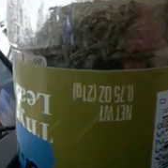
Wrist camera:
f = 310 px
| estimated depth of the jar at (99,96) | 62 mm. |
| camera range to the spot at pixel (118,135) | 63 mm. |
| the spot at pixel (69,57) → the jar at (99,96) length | 10 mm. |
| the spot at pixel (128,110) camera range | 63 mm. |
